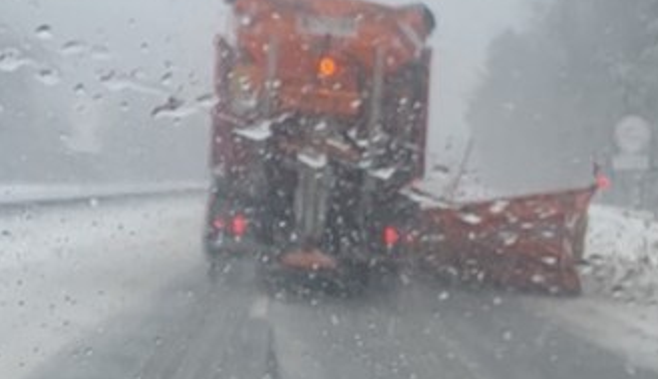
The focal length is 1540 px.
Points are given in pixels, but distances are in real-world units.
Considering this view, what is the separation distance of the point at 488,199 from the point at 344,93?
8.48 feet

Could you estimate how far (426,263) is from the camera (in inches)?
820

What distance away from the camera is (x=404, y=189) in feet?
62.8

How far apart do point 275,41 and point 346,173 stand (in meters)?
1.99

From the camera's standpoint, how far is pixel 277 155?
18337 millimetres

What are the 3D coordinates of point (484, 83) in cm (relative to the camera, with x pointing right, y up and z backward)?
(373, 254, -3723)

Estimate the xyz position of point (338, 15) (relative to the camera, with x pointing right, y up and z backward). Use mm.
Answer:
(110, 2162, -19289)

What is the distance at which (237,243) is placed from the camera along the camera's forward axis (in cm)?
1882

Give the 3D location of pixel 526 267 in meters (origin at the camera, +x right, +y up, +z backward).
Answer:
(2.51, -1.00, -19.63)

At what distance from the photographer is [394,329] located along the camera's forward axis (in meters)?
14.9

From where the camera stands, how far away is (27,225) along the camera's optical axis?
85.3ft

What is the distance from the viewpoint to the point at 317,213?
18168 mm

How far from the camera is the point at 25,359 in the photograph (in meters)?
11.6

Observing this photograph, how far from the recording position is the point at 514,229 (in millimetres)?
19547
